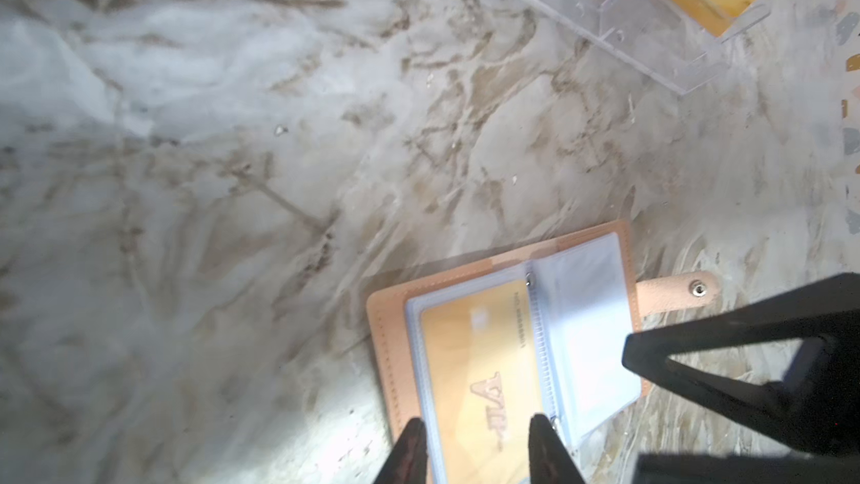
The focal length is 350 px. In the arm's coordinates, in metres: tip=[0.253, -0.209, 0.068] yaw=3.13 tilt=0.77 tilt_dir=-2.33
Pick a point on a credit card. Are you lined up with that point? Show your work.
Credit card: at (471, 377)
Where the gripper would land, going straight down: (409, 383)
Offset right in the picture ≈ 0.028 m
Offset up in the picture ≈ -0.002 m
Picture right, in the arm's axes = (cos(yaw), sin(yaw)) = (cos(3.13), sin(3.13)) = (-1.000, 0.012)
Picture up, in the arm's axes = (-sin(yaw), cos(yaw)) = (-0.012, -1.000)
Move = offset right · picture right + offset up · picture up = 0.028 · (-1.000, 0.012) + (-0.002) · (-0.012, -1.000) = (-0.028, 0.002) m
Target = tip + move = (0.253, -0.209) + (-0.028, 0.002) = (0.225, -0.207) m
Length of the move = √((-0.028)² + 0.002²) = 0.028 m
Lined up (within 0.02 m)? 0.028 ≥ 0.02, so no
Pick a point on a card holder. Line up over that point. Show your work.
Card holder: at (388, 328)
Where the gripper would land, going straight down: (409, 383)
Offset right in the picture ≈ -0.008 m
Offset up in the picture ≈ 0.021 m
Picture right, in the arm's axes = (cos(yaw), sin(yaw)) = (cos(3.13), sin(3.13)) = (-1.000, 0.012)
Picture up, in the arm's axes = (-sin(yaw), cos(yaw)) = (-0.012, -1.000)
Move = offset right · picture right + offset up · picture up = -0.008 · (-1.000, 0.012) + 0.021 · (-0.012, -1.000) = (0.008, -0.021) m
Target = tip + move = (0.253, -0.209) + (0.008, -0.021) = (0.261, -0.230) m
Length of the move = √(0.008² + (-0.021)²) = 0.022 m
Lined up before moving (within 0.02 m)? 0.022 ≥ 0.02, so no
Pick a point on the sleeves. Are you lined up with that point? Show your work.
Sleeves: at (582, 334)
Where the gripper would land, going straight down: (409, 383)
Offset right in the picture ≈ 0.096 m
Offset up in the picture ≈ 0.008 m
Picture right, in the arm's axes = (cos(yaw), sin(yaw)) = (cos(3.13), sin(3.13)) = (-1.000, 0.012)
Picture up, in the arm's axes = (-sin(yaw), cos(yaw)) = (-0.012, -1.000)
Move = offset right · picture right + offset up · picture up = 0.096 · (-1.000, 0.012) + 0.008 · (-0.012, -1.000) = (-0.096, -0.007) m
Target = tip + move = (0.253, -0.209) + (-0.096, -0.007) = (0.157, -0.216) m
Length of the move = √((-0.096)² + (-0.007)²) = 0.096 m
Lined up (within 0.02 m)? 0.096 ≥ 0.02, so no
